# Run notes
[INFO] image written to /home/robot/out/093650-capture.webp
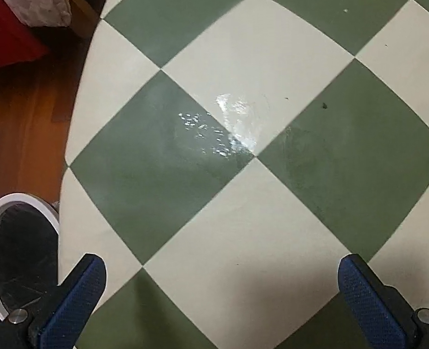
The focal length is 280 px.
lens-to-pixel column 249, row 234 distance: 12.8 centimetres
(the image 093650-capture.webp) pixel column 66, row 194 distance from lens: 15.2 centimetres
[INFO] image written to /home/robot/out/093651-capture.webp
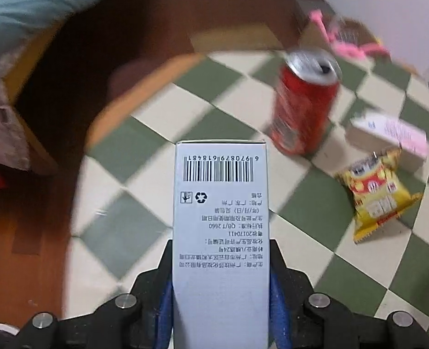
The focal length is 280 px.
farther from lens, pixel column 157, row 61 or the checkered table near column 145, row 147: pixel column 157, row 61
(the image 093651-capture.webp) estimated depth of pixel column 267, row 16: 132.2 centimetres
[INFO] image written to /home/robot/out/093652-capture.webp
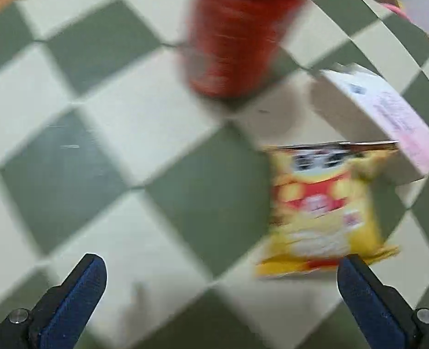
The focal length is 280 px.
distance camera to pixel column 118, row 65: 18.7 centimetres
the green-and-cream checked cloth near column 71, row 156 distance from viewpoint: 16.8 centimetres
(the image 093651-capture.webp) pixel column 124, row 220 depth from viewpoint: 29.7 centimetres
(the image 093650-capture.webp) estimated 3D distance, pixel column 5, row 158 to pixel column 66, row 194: 82.4 centimetres
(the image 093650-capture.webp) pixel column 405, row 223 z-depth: 11.3 centimetres
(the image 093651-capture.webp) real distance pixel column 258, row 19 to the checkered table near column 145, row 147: 125.2 centimetres
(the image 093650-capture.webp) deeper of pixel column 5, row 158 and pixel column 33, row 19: pixel column 5, row 158
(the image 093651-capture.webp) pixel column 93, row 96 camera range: 101.5 centimetres
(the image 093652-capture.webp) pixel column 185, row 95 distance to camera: 19.0 centimetres
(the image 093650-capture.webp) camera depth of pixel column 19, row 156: 71.4 centimetres
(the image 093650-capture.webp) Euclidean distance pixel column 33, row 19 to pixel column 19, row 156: 41.7 centimetres
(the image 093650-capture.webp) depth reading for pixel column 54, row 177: 67.0 centimetres
